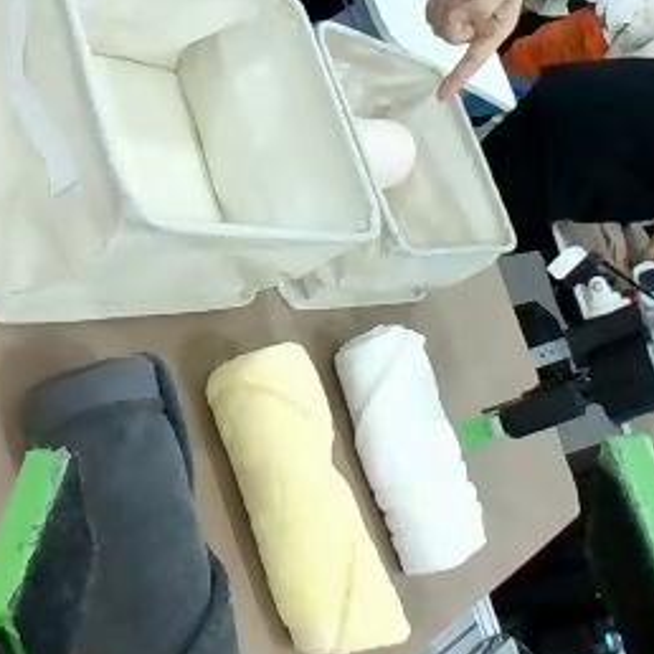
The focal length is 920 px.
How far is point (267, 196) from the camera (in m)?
0.702
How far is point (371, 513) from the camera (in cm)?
74.0
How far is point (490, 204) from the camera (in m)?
0.964
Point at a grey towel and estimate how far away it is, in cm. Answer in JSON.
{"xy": [158, 647], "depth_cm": 41.8}
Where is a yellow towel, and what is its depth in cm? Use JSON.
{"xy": [338, 602], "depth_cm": 56.3}
